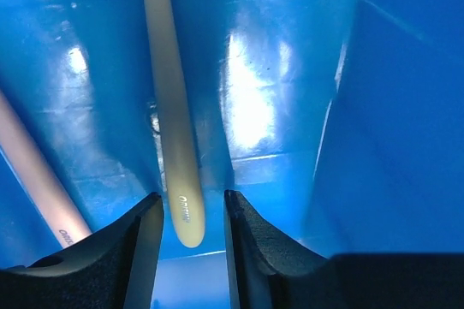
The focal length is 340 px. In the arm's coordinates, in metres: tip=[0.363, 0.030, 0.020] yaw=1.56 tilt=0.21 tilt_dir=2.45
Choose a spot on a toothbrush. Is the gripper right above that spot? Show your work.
Toothbrush: at (185, 198)
Spot straight below the gripper: (192, 196)
Gap right in the picture ≈ -0.004 m
Gap up in the picture ≈ 0.006 m
Picture right, in the arm's axes = (cos(yaw), sin(yaw)) = (cos(1.56), sin(1.56)) = (0.011, 1.000)
Picture up, in the arm's axes = (-sin(yaw), cos(yaw)) = (-1.000, 0.011)
Move = gap right * picture right + gap up * picture up = -0.004 * (0.011, 1.000) + 0.006 * (-1.000, 0.011) = (-0.006, -0.004) m
Goal = tip + move = (0.363, 0.030) + (-0.006, -0.004) = (0.357, 0.026) m
Distance to move = sqrt((-0.006)^2 + (-0.004)^2) = 0.007 m
Lined up (within 0.02 m)? 0.007 < 0.02, so yes
